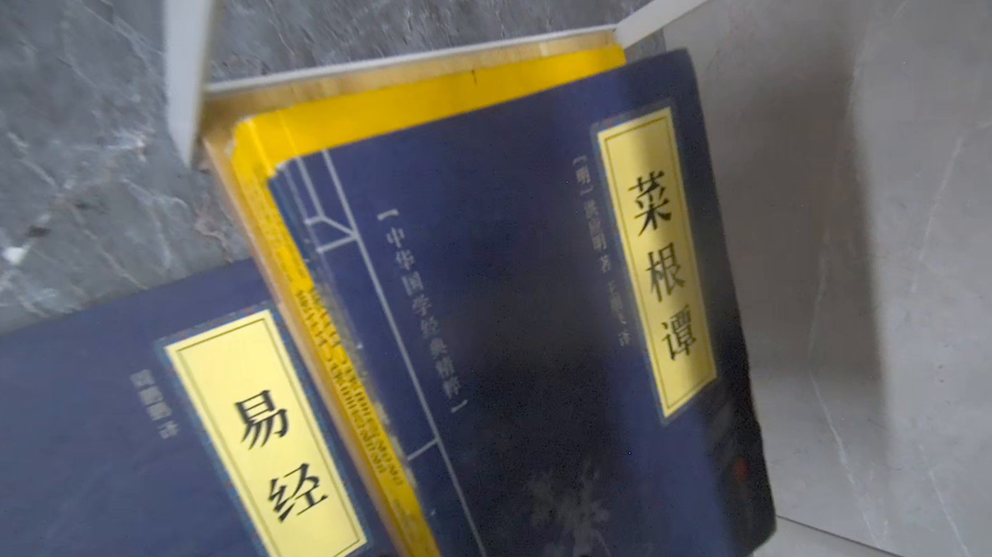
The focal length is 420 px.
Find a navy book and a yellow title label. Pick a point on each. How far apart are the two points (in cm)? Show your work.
Navy book: at (509, 236), depth ≈ 10.8 cm
Yellow title label: at (639, 148), depth ≈ 12.8 cm
Difference in the image plane ≈ 5.0 cm
Depth difference = 12.8 - 10.8 = 2.0 cm
Distance = sqrt(difference in the image plane^2 + depth difference^2) = sqrt(5.0^2 + 2.0^2) = 5.4 cm
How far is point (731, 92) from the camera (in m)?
0.30
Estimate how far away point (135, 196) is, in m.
0.13
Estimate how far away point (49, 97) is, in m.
0.12
